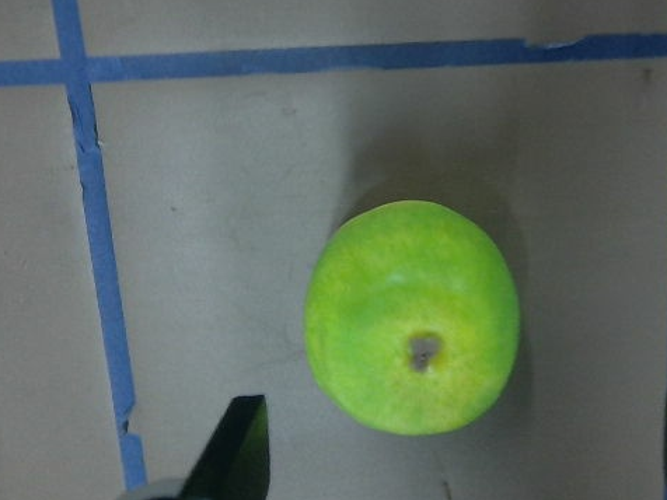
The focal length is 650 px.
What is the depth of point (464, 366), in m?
0.204
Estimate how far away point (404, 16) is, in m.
0.248
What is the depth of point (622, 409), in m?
0.284
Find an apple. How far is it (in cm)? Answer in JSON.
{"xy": [412, 307], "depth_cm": 20.1}
